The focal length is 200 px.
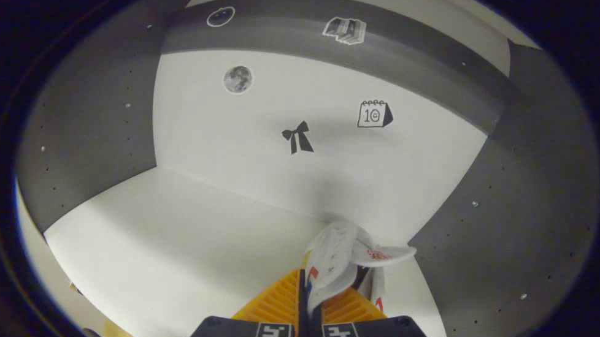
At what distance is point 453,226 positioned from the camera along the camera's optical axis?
0.627 feet

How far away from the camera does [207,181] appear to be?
0.31m

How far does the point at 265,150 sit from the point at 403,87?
19.6 cm

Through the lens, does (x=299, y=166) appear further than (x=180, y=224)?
Yes

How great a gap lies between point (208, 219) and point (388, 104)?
0.893 feet

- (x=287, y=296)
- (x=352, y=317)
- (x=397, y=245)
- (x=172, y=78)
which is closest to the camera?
(x=352, y=317)

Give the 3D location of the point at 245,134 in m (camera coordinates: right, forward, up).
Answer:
(-0.073, 0.255, 0.053)

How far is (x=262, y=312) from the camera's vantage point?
0.246ft

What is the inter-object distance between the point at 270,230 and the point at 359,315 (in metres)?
0.19

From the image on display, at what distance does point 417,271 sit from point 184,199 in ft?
1.21

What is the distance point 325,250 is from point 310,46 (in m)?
0.24

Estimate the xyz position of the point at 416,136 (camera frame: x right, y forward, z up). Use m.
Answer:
(0.140, 0.206, 0.049)

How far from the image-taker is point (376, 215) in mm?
275

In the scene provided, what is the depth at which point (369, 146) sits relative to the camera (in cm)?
22.9

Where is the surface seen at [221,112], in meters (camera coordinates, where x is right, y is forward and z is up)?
(-0.107, 0.245, 0.090)

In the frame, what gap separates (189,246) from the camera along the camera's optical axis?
6.82 inches

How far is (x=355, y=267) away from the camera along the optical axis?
112mm

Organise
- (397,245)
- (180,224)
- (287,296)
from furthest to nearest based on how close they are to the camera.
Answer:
(397,245), (180,224), (287,296)

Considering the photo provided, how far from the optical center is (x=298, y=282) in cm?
11.3

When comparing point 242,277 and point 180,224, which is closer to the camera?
point 242,277

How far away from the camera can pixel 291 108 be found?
22.6 centimetres

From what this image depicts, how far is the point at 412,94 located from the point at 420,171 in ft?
0.38

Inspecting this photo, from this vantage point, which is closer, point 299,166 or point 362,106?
point 362,106
